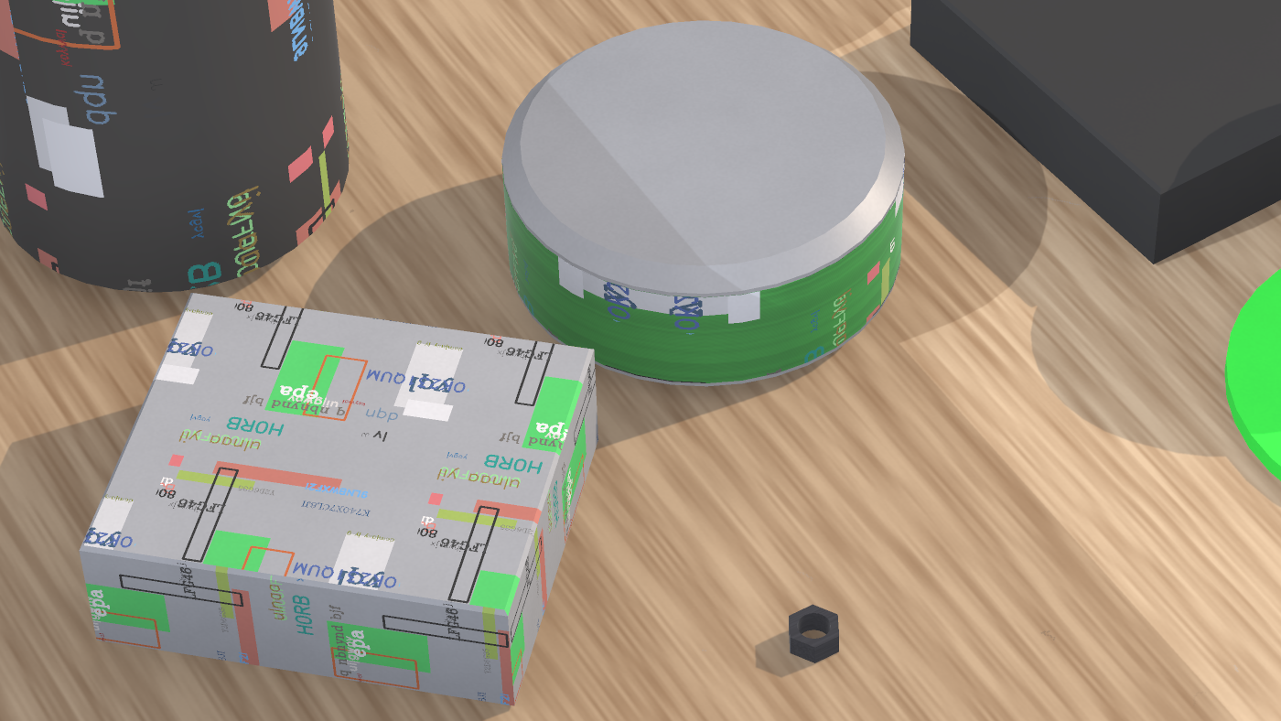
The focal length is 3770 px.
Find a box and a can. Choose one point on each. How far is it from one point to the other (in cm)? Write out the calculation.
Box: at (345, 498), depth ≈ 73.3 cm
Can: at (704, 202), depth ≈ 78.0 cm
Difference in the image plane ≈ 9.2 cm
Depth difference = 78.0 − 73.3 = 4.7 cm
Total distance = √(difference in the image plane² + depth difference²) = √(9.2² + 4.7²) = 10.3 cm
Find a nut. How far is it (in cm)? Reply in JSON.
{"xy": [813, 622], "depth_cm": 74.2}
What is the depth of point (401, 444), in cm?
74.3
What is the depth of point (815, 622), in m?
0.742
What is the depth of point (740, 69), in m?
0.809
